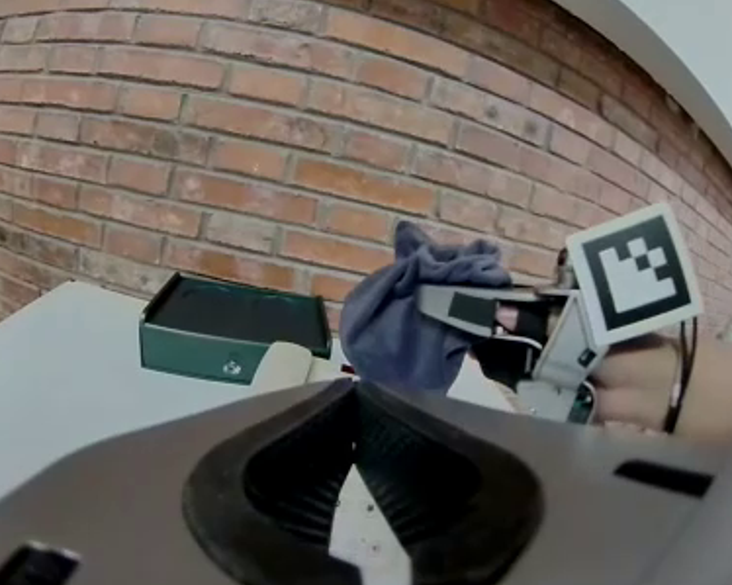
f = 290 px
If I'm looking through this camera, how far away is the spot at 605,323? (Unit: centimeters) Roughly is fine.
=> 14
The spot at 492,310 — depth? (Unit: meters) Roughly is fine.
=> 0.19
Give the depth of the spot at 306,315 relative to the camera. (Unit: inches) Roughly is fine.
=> 18
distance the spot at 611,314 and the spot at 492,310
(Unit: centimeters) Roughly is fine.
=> 7
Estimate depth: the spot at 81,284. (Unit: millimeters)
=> 424
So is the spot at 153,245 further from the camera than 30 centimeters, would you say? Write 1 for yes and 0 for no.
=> 1
